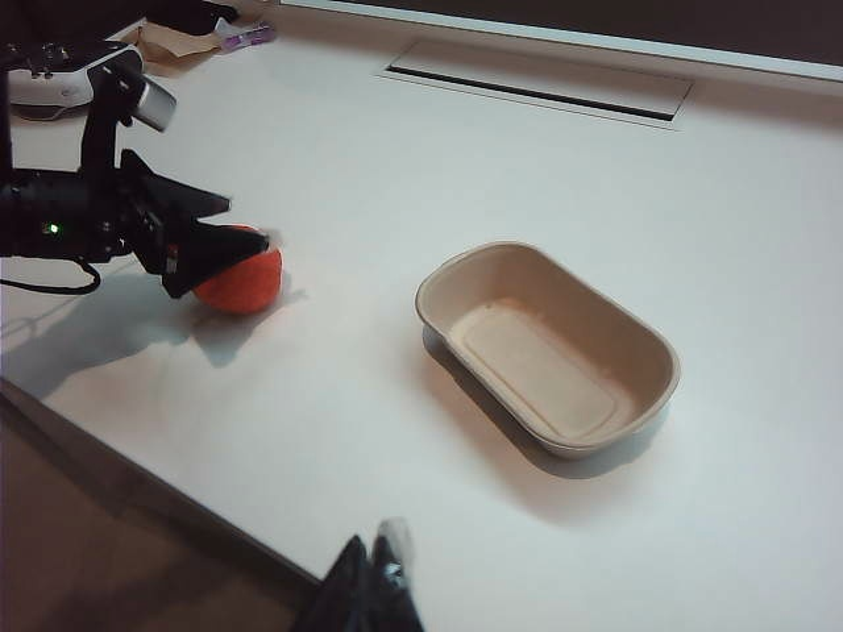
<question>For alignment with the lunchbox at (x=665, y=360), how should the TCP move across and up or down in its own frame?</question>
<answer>155 mm right / 145 mm down</answer>
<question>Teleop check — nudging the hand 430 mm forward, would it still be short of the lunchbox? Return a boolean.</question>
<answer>False</answer>
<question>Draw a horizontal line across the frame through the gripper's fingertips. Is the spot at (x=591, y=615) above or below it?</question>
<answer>Below</answer>
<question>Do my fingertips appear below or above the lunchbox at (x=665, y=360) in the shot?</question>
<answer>Below</answer>
